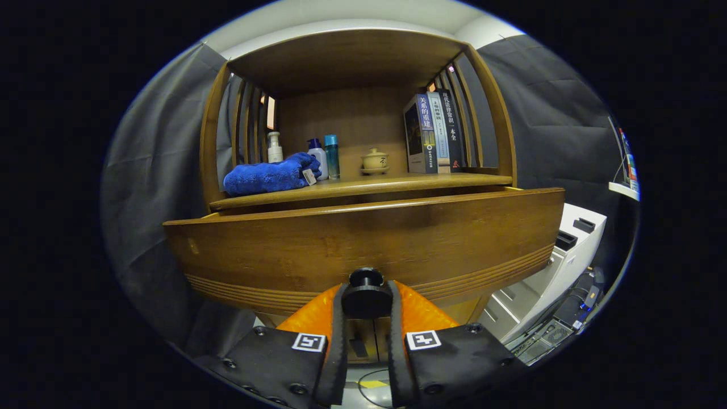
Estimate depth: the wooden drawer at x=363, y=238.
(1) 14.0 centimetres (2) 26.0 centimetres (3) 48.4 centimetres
1

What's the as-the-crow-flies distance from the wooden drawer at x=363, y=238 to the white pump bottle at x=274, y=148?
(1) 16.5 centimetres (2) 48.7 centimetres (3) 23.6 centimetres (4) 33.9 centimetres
2

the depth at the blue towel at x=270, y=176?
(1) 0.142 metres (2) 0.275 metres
2

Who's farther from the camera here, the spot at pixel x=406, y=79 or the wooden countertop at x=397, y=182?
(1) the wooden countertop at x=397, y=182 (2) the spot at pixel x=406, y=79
2

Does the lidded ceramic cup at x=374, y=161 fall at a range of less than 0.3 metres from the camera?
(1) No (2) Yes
1

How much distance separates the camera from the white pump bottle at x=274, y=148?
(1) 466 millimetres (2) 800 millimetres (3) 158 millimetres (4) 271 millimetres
1

